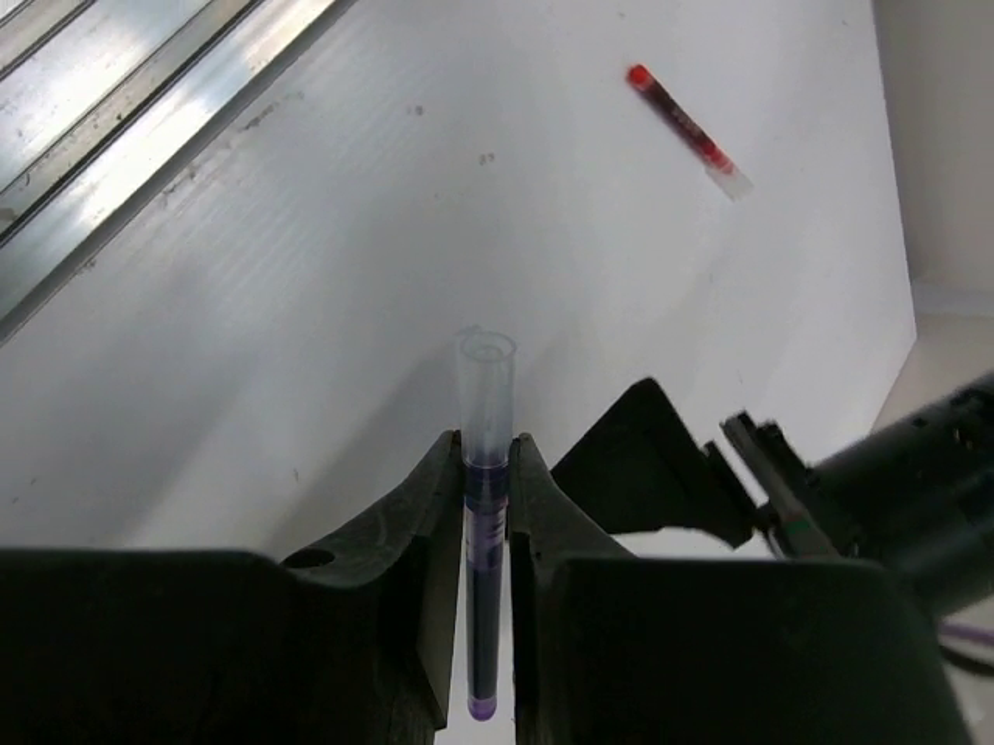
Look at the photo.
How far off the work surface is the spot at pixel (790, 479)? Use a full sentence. Relative to the work surface, the height of the spot at pixel (790, 479) is 165 mm.
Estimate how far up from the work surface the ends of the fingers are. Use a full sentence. To bring its tips level with the work surface, the hand must descend 126 mm.
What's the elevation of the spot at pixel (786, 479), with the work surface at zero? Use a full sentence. Measured up from the work surface, the spot at pixel (786, 479) is at 164 mm.
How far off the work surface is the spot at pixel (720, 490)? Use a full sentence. The spot at pixel (720, 490) is 125 mm above the work surface.
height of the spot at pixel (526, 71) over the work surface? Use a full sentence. Relative to the work surface, the height of the spot at pixel (526, 71) is 0 mm.
